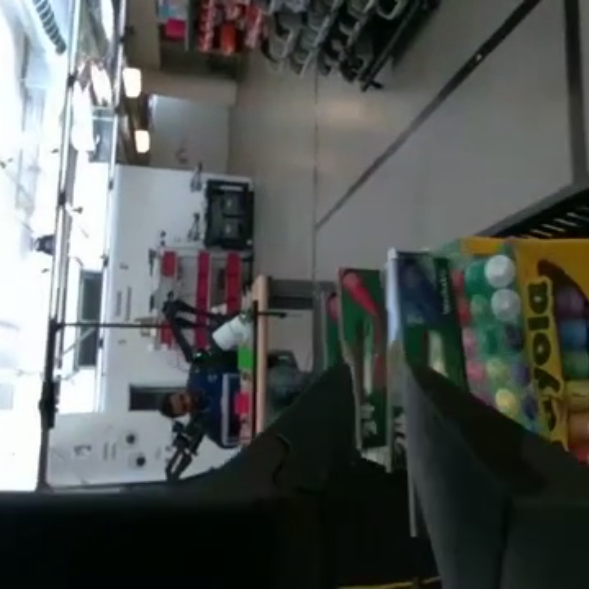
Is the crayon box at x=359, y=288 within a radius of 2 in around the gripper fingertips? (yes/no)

no

